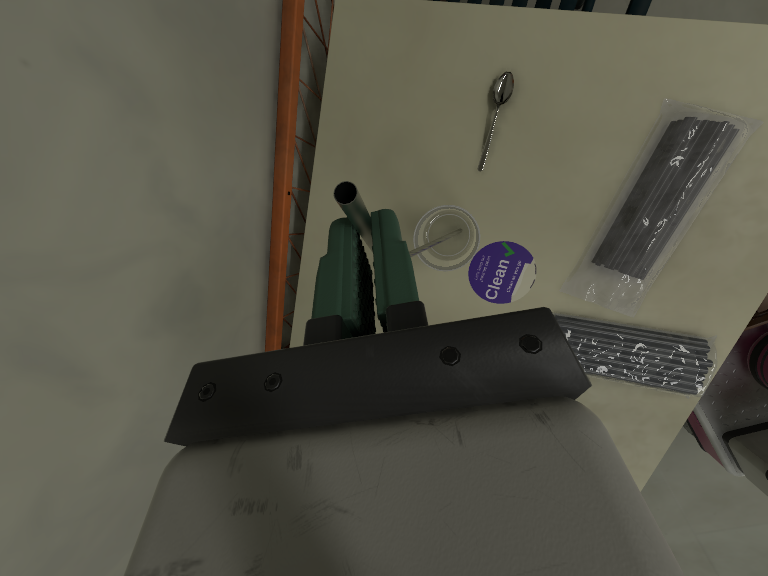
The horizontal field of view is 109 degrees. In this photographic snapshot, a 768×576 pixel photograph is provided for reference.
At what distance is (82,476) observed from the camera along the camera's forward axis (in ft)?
1.095

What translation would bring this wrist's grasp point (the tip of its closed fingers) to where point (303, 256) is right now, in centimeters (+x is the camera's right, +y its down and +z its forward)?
(-16.3, -4.6, 44.1)

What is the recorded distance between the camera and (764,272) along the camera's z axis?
0.392 m

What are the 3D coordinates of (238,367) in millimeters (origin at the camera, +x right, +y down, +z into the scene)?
(-38, 21, 71)

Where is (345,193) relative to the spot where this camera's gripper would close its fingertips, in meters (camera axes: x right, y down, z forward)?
(-0.007, -0.013, -0.035)

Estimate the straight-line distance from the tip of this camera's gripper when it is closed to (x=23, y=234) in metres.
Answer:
0.340

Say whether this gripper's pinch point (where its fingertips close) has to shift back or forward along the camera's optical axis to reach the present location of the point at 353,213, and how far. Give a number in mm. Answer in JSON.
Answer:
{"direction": "back", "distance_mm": 35}

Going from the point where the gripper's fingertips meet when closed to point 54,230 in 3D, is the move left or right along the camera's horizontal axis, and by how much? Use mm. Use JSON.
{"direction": "left", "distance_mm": 313}

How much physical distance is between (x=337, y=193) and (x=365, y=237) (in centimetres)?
3.4

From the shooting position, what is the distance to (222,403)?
6.6 cm

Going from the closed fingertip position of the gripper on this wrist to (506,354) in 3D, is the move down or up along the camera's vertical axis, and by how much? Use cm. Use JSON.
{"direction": "down", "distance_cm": 3.5}

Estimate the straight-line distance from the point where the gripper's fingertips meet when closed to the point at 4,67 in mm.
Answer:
345

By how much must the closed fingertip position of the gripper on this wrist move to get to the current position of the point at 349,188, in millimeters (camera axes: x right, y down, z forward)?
(-6, -14, -37)

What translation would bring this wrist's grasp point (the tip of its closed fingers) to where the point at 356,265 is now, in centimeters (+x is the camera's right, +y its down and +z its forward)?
(-0.5, 1.2, -2.5)

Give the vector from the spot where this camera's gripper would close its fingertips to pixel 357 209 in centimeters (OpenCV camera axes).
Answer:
(-0.3, -0.7, -3.6)

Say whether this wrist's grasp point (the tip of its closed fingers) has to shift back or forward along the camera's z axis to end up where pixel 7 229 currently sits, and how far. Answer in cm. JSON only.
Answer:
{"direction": "forward", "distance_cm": 10.6}

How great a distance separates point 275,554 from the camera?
0.046m

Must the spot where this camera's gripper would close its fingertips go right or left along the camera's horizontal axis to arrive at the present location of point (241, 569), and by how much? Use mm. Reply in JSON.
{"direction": "left", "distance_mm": 18}
